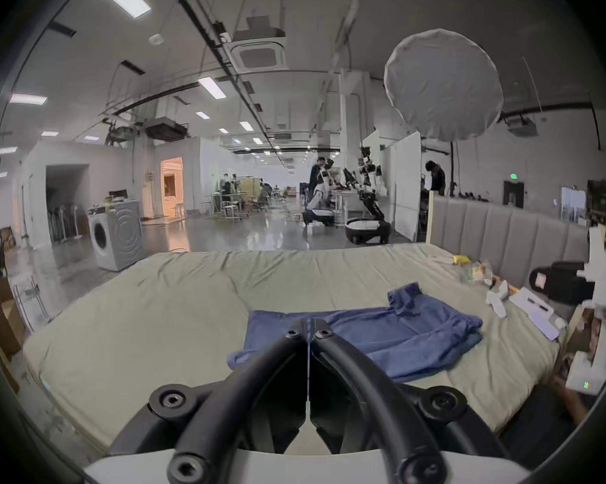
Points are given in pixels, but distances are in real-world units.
Prompt: Measure the straight-line distance from the spot at <207, 352> to the spot at <399, 172>.
Response: about 3.77 m

Prompt: How far into the scene is the spot at <190, 163>, counting from the camera?
Response: about 6.10 m

Prompt: Work out whether the spot at <162, 190> or the spot at <401, 327> is the more distant one.
Response: the spot at <162, 190>

Prompt: Which object, the spot at <399, 172> or the spot at <207, 352>, has more distance to the camera?
Response: the spot at <399, 172>

Prompt: Give me the depth of the spot at <376, 214>.
Response: about 2.93 m

